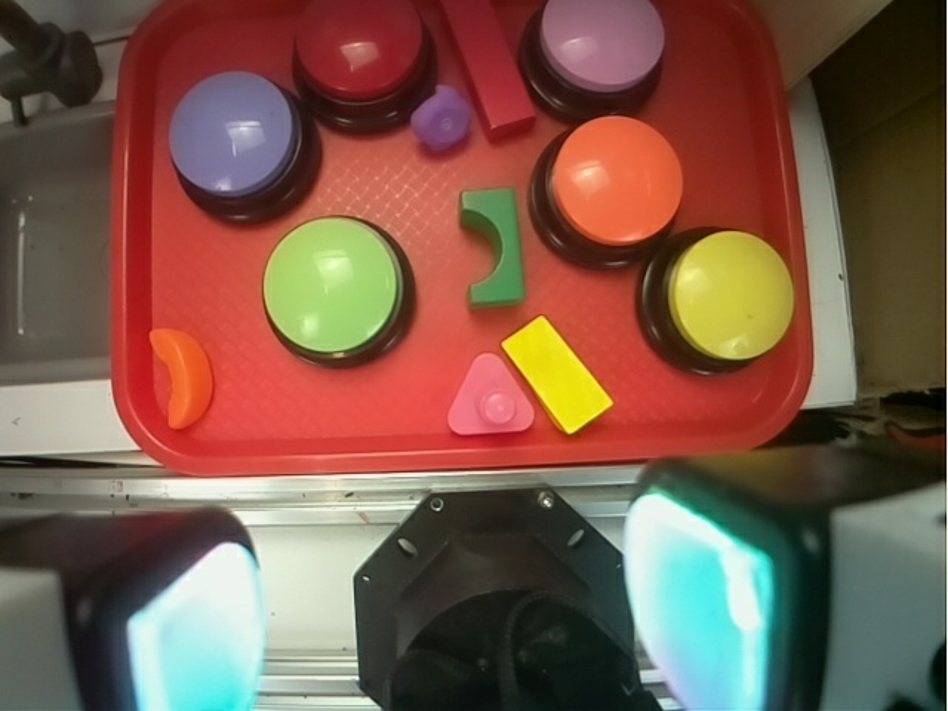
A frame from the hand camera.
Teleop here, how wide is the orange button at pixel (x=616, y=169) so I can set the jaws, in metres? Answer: 0.071 metres
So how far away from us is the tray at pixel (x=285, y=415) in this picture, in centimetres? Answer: 29.5 centimetres
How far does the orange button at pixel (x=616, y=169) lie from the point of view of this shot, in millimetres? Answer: 258 millimetres
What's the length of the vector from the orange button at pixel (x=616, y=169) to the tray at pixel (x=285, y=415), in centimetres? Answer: 23.6 centimetres
